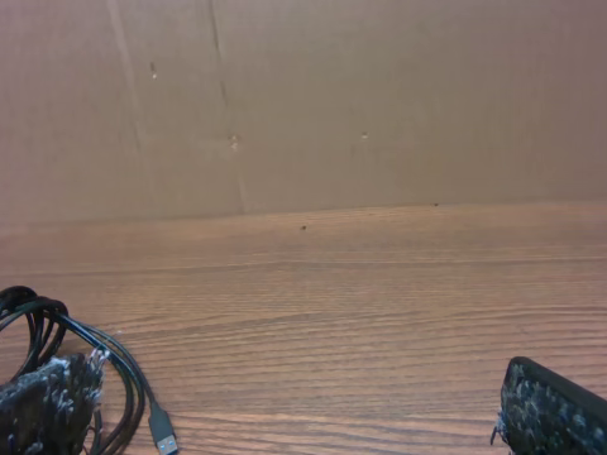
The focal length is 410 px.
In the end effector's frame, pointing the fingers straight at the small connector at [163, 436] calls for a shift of 102 millimetres to the left and 188 millimetres down.
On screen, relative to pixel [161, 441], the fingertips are higher.
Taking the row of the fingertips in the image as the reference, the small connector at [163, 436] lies below it.
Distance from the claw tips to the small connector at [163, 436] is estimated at 251 millimetres.
